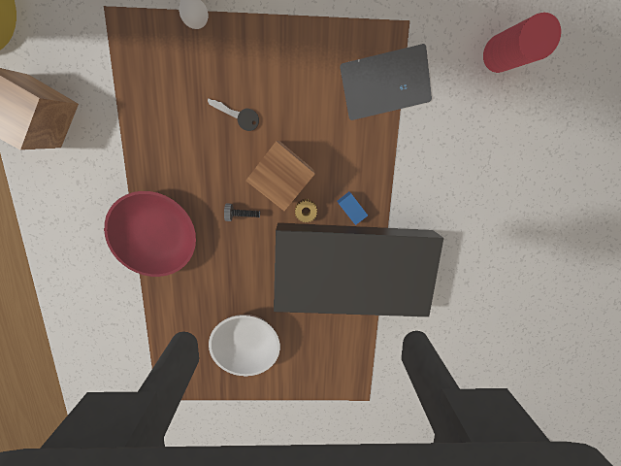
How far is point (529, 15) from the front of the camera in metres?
0.31

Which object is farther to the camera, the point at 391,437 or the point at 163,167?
the point at 391,437

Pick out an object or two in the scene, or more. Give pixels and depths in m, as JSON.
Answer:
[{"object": "block", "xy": [280, 175], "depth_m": 0.298}, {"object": "gear", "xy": [306, 205], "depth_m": 0.341}, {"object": "bolt", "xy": [238, 213], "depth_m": 0.342}, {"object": "bowl", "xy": [149, 233], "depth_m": 0.353}, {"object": "box", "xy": [355, 270], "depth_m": 0.345}, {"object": "key", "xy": [242, 116], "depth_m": 0.321}]

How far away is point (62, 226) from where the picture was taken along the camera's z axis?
353 millimetres

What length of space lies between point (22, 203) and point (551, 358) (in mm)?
669

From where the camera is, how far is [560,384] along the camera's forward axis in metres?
0.44

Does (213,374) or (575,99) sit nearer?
(575,99)

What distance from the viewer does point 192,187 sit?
0.34 m

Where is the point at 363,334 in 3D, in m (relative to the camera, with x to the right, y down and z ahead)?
(0.067, 0.129, 0.404)

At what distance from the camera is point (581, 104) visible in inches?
13.10

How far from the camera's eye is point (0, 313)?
131.5cm

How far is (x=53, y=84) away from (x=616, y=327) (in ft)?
2.33

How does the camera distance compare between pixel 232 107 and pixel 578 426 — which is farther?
pixel 578 426

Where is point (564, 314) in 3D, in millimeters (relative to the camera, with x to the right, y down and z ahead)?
(323, 103, 406)

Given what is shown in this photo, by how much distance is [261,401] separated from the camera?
43.1 centimetres

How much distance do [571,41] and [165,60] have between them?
399mm

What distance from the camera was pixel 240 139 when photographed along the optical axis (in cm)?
33.1

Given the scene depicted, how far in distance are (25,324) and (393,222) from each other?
1.66m
